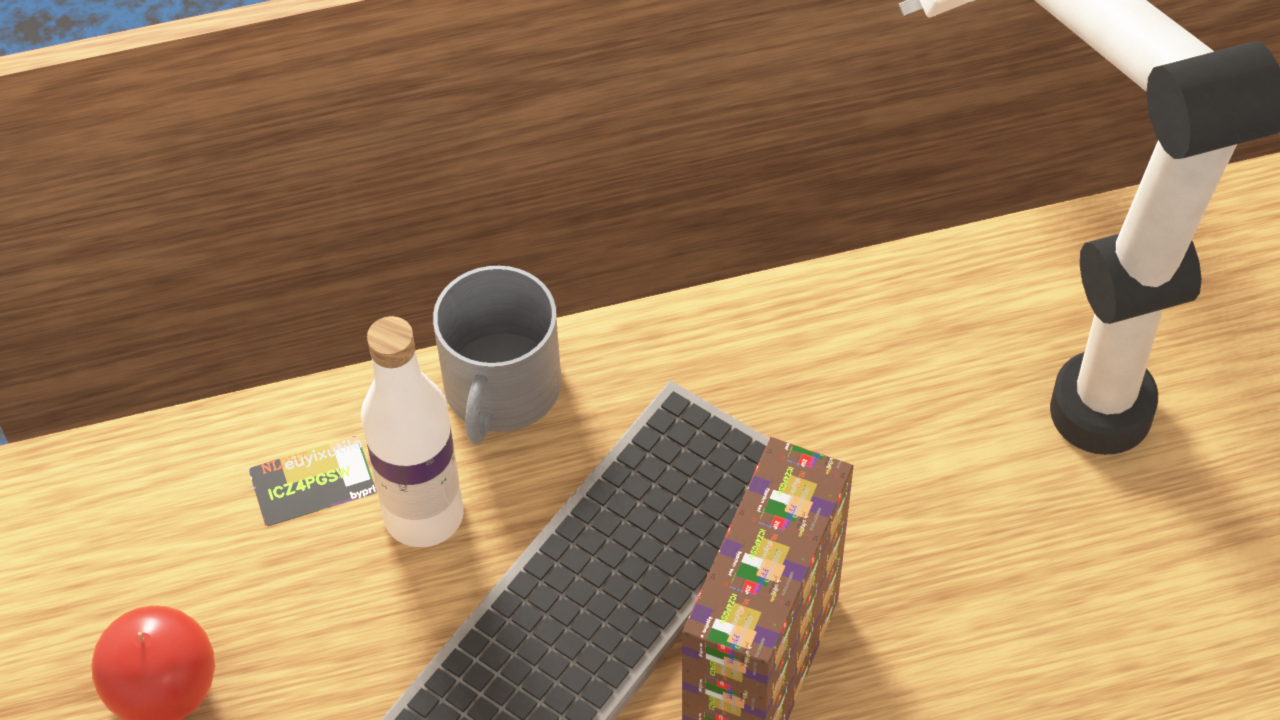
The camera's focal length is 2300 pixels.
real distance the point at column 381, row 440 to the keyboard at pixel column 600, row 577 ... 0.20 meters.
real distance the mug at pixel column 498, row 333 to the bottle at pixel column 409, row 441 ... 0.24 meters.
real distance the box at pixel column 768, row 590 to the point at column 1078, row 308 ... 0.47 meters.
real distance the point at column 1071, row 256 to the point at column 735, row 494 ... 0.36 meters.
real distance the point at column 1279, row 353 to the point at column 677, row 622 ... 0.52 meters.
